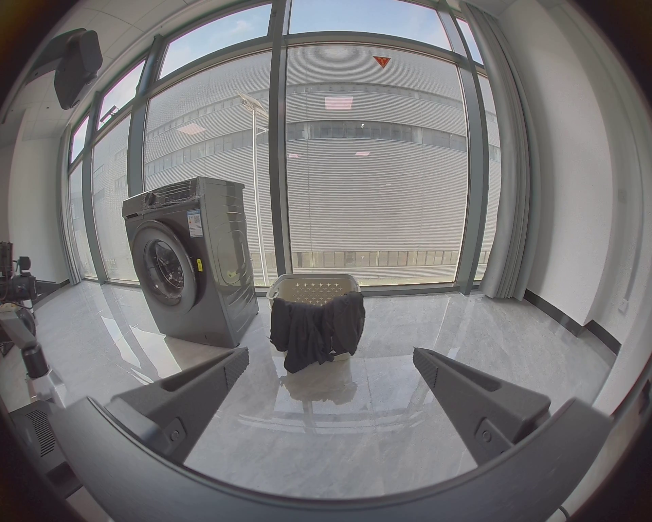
What's the as-the-crow-flies distance from the point at (x=357, y=131) to the point at (x=366, y=188)?
[1] 86.9 centimeters [2] 39.8 centimeters [3] 18.2 centimeters [4] 190.1 centimeters
Answer:
[2] 39.8 centimeters
What is the distance between the camera and the point at (x=242, y=412)?
[1] 23.2 centimeters [2] 49.0 centimeters
Answer:
[2] 49.0 centimeters
Estimate the distance between the camera and the point at (x=444, y=262).
[1] 84.8 centimeters [2] 55.1 centimeters [3] 130.3 centimeters
Answer:
[3] 130.3 centimeters
How far is the point at (x=336, y=228) from me, looking through this camera?
[1] 123.8 centimeters [2] 63.7 centimeters
Answer:
[1] 123.8 centimeters
Camera distance of the point at (x=357, y=131)?
[1] 151.7 centimeters [2] 67.8 centimeters [3] 45.4 centimeters [4] 101.5 centimeters
Answer:
[4] 101.5 centimeters
So how far away from us is the point at (x=302, y=180) in this picture?
[1] 113.3 centimeters [2] 65.7 centimeters
Answer:
[1] 113.3 centimeters
Estimate the true distance between the point at (x=302, y=180) and the point at (x=382, y=323).
[1] 105.4 centimeters [2] 195.5 centimeters [3] 56.8 centimeters [4] 362.7 centimeters
Answer:
[1] 105.4 centimeters
